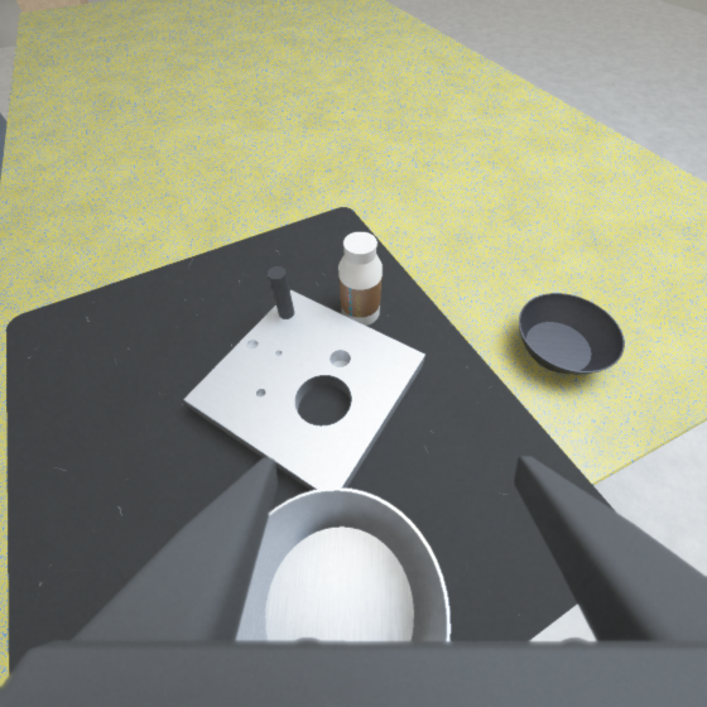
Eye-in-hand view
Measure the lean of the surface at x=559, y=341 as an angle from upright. 90°
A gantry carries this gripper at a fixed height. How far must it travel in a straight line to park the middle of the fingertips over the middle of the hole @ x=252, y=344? 21.8 cm
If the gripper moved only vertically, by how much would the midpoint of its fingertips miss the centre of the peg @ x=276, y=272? 24.0 cm
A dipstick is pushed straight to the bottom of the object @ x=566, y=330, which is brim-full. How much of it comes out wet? 2.8 cm
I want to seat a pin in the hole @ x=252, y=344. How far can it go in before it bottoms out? 0.7 cm
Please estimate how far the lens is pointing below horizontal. 56°
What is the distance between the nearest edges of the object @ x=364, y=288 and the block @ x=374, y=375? 0.7 cm
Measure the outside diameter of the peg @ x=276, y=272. 1.7 cm
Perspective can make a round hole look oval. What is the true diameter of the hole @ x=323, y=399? 5.2 cm
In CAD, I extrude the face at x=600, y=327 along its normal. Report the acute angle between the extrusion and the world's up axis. 61°
